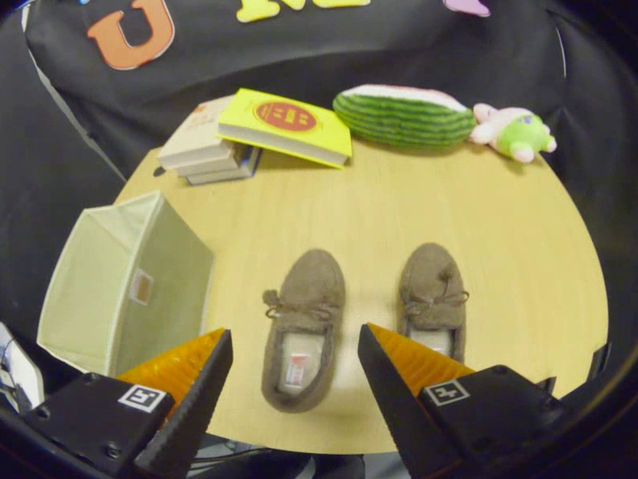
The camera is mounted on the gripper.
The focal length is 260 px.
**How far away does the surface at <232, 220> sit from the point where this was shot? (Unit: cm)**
The camera is 47.0 cm from the surface at <232, 220>.

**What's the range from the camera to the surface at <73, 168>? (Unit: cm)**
Roughly 63.9 cm.

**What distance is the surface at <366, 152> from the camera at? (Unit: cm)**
Around 50.7 cm.

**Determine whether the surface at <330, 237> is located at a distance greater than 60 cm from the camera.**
No

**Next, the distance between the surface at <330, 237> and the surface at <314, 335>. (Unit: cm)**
That's roughly 18.9 cm.

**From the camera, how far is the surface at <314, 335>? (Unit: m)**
The surface at <314, 335> sits about 0.259 m away.

